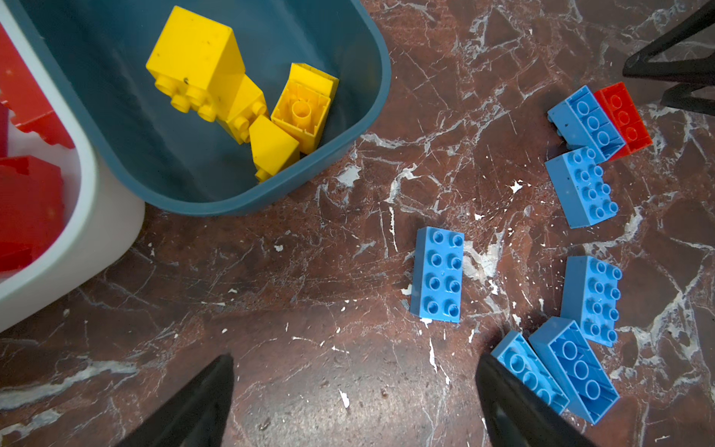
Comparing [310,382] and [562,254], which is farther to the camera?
[562,254]

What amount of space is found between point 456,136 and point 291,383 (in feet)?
0.77

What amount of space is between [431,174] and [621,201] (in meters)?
0.20

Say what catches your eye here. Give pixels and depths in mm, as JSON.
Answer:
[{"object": "loose blue bricks", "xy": [438, 273], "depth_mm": 192}]

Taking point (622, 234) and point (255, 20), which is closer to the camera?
point (255, 20)

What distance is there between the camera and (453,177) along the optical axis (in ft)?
0.75

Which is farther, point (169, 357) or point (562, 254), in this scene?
point (562, 254)

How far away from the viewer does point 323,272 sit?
197 millimetres

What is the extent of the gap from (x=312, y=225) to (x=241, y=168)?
0.218 ft

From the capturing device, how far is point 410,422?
191 mm

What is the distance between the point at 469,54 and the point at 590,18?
16.9cm

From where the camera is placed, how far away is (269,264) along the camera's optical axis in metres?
0.19

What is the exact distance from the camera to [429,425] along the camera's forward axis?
0.632 feet

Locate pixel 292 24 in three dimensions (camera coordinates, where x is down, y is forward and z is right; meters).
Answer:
(-0.159, 0.218, -0.056)

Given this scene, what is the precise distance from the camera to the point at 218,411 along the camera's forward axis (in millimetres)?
84

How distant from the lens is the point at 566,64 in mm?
276

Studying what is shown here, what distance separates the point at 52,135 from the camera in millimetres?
163

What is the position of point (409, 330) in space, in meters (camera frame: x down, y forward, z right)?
(0.078, 0.201, 0.041)
